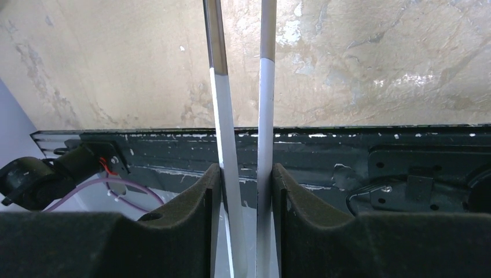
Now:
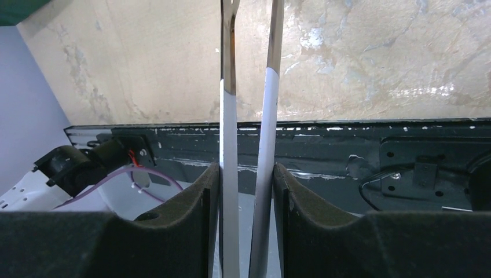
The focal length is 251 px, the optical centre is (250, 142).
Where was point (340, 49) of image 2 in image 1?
[320, 46]
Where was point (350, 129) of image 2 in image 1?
[334, 136]
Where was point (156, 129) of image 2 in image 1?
[126, 135]
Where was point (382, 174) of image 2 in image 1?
[371, 187]
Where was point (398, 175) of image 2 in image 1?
[389, 188]
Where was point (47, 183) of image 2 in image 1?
[3, 202]
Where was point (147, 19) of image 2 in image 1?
[102, 13]
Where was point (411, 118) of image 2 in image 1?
[403, 124]
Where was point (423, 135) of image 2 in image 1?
[416, 144]
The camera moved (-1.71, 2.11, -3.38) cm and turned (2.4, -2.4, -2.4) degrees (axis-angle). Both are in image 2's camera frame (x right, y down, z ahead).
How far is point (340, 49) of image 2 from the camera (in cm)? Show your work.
Match in image 1: (320, 46)
Lens distortion: small
Corrected for the turn = (320, 46) rotated by (-2.4, 2.4, 2.4) degrees = (334, 60)
Parallax in y = 60 - 49 = 11 px
Pixels from centre = 60 - 142 = -82 px
Depth = (focal length * move down - pixels from centre * move ahead) / parallax = (251 * 2.11 - (-82) * (-3.38)) / 11 = (529.61 - 277.16) / 11 = 252.45 / 11 = 22.9 cm
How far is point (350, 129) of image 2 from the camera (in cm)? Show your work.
Match in image 1: (334, 136)
Lens distortion: small
Corrected for the turn = (334, 136) rotated by (-2.4, 2.4, 2.4) degrees = (346, 150)
Parallax in y = 150 - 129 = 21 px
Pixels from centre = 150 - 142 = 8 px
Depth = (focal length * move down - pixels from centre * move ahead) / parallax = (251 * 2.11 - 8 * (-3.38)) / 21 = (529.61 - (-27.04)) / 21 = 556.65 / 21 = 26.5 cm
